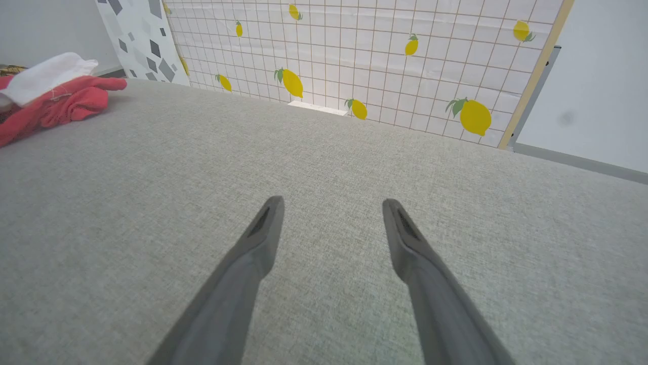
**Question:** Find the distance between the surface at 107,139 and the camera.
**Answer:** about 23.9cm

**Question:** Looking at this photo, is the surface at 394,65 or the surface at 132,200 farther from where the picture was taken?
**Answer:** the surface at 394,65

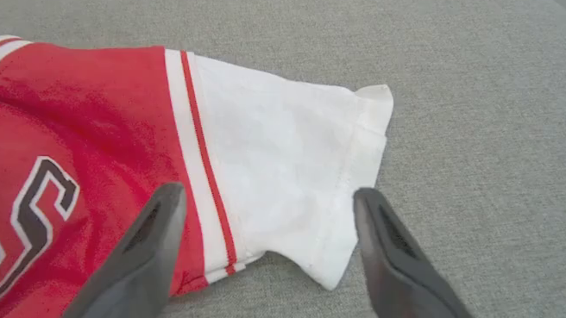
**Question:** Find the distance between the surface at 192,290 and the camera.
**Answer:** about 17.0cm

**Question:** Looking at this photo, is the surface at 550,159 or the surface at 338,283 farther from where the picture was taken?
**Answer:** the surface at 550,159

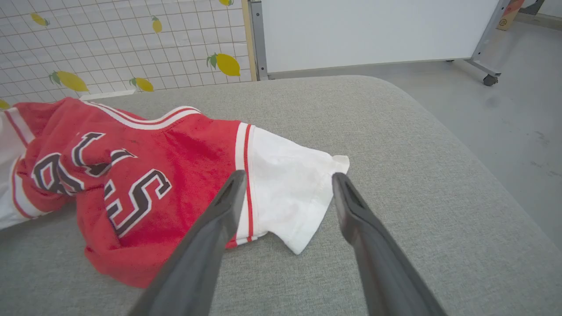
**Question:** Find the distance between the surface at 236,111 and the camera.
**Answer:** about 31.1cm

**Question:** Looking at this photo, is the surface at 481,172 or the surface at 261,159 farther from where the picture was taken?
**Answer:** the surface at 481,172

